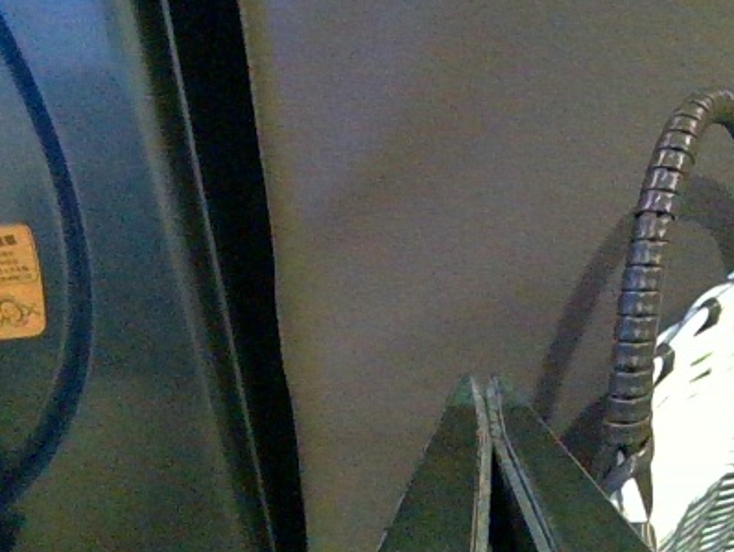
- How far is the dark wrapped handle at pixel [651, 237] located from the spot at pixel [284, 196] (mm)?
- 181 millimeters
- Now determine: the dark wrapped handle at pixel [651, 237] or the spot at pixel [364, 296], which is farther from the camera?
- the spot at pixel [364, 296]
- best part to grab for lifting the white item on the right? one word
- Handle
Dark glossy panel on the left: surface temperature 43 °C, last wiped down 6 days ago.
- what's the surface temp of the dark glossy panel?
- The panel's surface temperature is 43 °C.
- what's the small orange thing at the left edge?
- It's a sticker or label with dark printing and a small drawing on it.
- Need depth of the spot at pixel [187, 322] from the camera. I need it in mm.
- 352 millimeters
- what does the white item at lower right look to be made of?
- It looks woven from white strips or cord, though the exact material isn't clear.
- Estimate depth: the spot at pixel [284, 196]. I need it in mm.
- 333 millimeters
